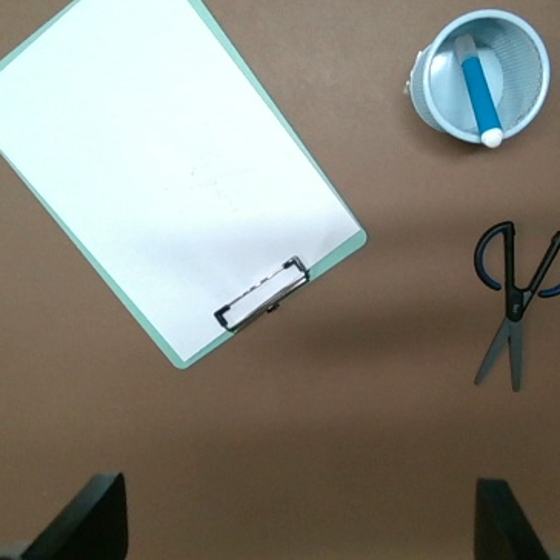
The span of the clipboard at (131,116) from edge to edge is 30.6 centimeters.
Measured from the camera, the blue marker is 47.3 centimeters away.
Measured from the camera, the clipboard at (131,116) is 51.5 centimeters away.
